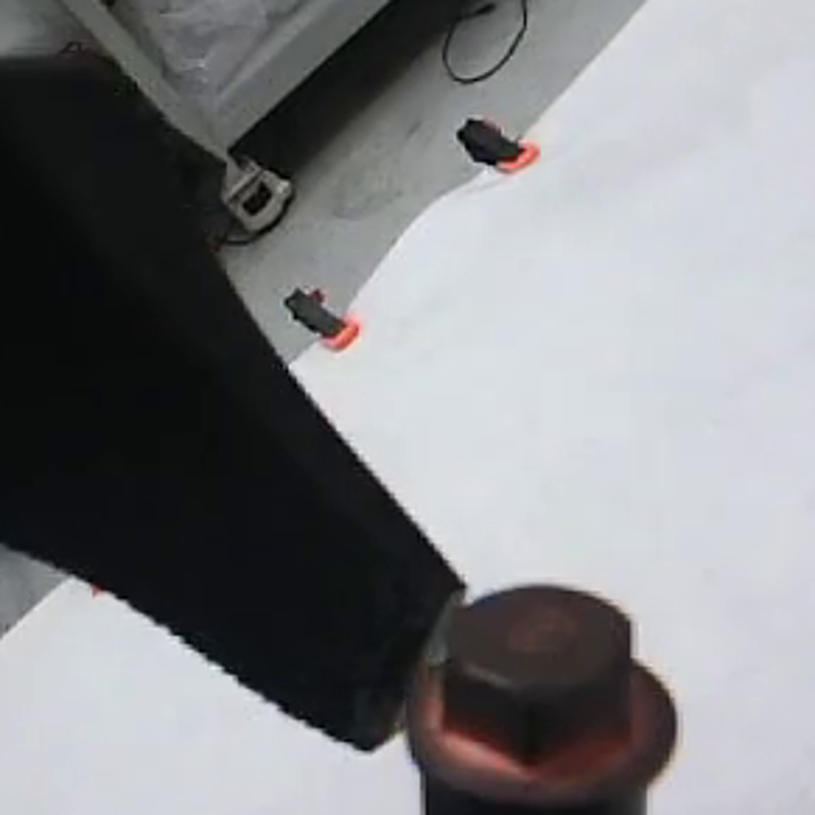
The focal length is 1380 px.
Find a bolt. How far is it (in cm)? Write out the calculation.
Pixel: (536, 673)
Opposite edges: (536, 586), (536, 763)
Size in pixels = 763 − 586 = 177 px
Physical size ≈ 1.3 cm
Depth = focal length × physical size ÷ size in pixels = 1380 × 1.3 ÷ 177 = 10.1 cm
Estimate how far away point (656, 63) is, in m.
0.68
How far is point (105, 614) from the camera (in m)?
0.66
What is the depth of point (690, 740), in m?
0.45
